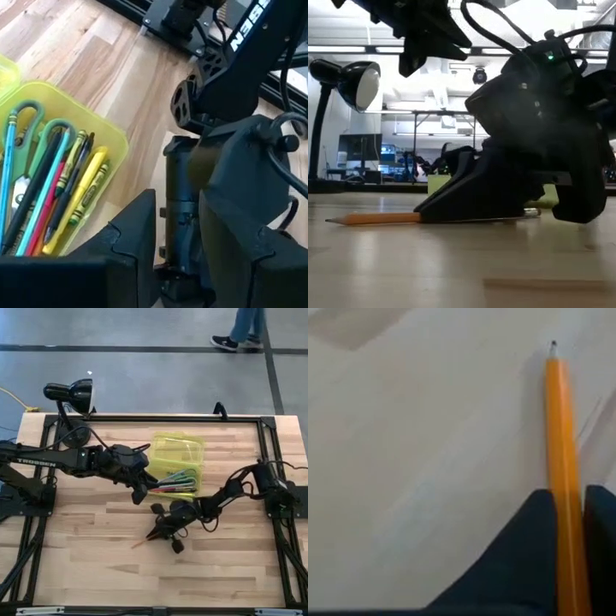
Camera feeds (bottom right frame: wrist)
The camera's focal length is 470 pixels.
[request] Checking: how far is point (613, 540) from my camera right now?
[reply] 3.0 inches.
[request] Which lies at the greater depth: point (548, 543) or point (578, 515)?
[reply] Point (578, 515).
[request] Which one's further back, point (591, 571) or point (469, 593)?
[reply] Point (591, 571).
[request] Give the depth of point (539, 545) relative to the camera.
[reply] 3.0 inches.
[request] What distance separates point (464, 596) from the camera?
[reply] 2.5 inches.
